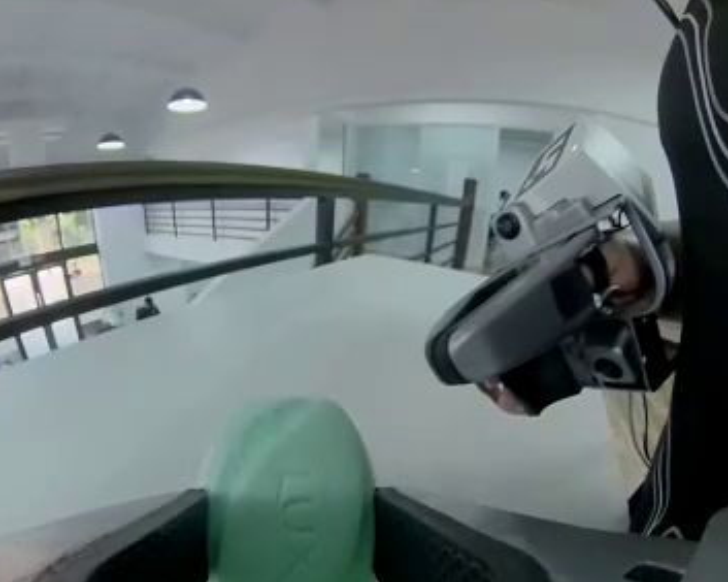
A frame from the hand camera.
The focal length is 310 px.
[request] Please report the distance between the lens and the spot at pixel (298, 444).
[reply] approximately 8.0 cm
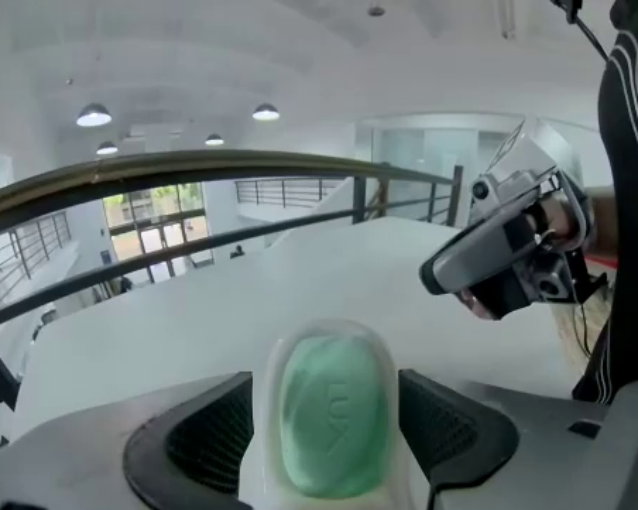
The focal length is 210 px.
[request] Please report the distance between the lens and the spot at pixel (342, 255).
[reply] approximately 51.5 cm
